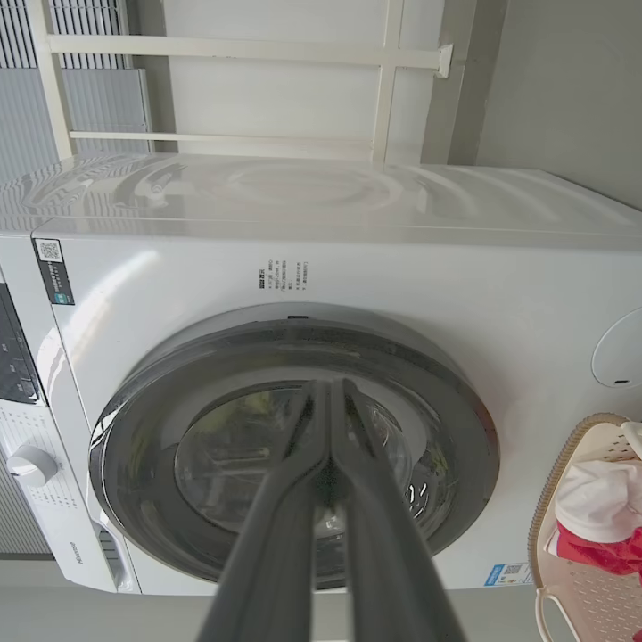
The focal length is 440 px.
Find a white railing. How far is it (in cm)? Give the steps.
Pixel: (390, 56)
Edge pixels: (42, 81), (393, 81)
Span in the image = 393 - 42 = 351 px
Real span: about 72.2 cm
Distance from the camera = focal length * real span / span in the image = 440 * 72.2 / 351 = 90.5 cm
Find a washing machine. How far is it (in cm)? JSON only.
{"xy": [163, 286], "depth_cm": 39.0}
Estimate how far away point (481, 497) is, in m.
0.500
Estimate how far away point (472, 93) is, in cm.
88.3
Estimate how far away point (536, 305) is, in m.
0.401
